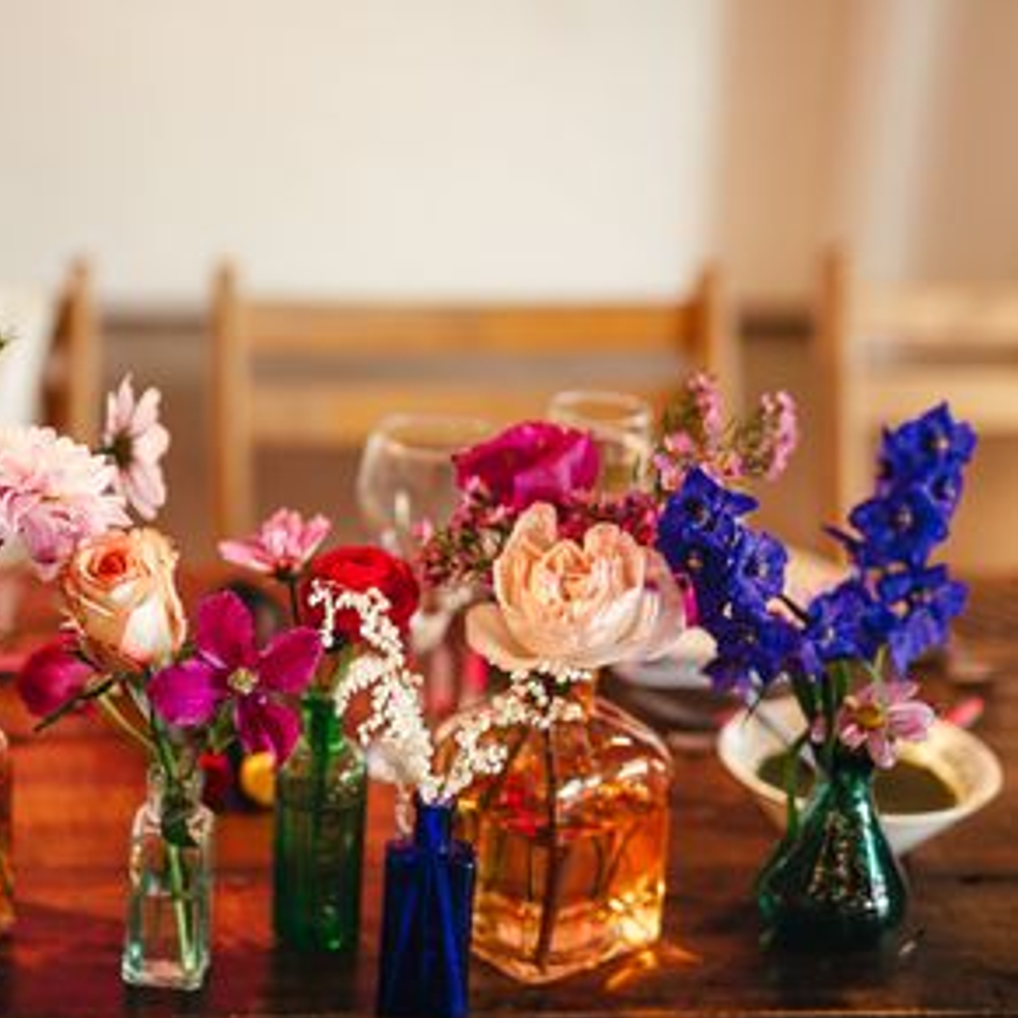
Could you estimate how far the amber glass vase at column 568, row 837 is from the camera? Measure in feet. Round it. 5 ft
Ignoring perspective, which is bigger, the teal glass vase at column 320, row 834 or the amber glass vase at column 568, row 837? the amber glass vase
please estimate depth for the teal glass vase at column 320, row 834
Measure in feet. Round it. 5 ft
